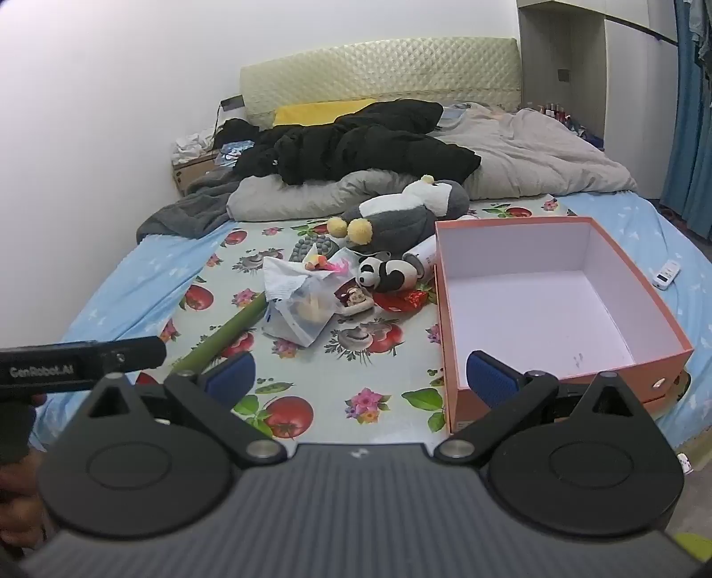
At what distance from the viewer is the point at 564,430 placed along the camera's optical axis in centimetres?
5.4

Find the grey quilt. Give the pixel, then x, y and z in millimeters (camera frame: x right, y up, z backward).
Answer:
[534, 151], at (574, 410, -936)

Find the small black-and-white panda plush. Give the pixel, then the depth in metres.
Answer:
(387, 274), 0.565 metres

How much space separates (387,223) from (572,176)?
645mm

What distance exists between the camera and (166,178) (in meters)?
1.713

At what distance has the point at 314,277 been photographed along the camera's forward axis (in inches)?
21.86

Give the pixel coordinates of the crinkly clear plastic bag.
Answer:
(294, 307)

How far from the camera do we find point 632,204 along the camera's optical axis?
0.750 m

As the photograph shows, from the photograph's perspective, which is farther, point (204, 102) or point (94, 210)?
point (204, 102)

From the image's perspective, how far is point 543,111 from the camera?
1.743 metres

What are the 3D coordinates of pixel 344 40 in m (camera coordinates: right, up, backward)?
(-0.114, 1.504, -1.729)

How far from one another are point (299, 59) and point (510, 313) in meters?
2.001

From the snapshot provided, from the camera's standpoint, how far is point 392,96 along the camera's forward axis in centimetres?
185.9

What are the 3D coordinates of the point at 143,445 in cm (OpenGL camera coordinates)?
(-4.3, -3.3, -4.8)

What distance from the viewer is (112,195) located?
52.69 inches

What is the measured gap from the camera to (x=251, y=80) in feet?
6.017

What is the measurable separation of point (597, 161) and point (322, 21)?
1.807 m

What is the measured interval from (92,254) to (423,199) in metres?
1.572

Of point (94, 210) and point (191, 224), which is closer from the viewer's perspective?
point (191, 224)

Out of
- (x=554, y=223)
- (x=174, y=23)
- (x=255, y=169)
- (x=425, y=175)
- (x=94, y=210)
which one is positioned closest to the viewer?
(x=554, y=223)
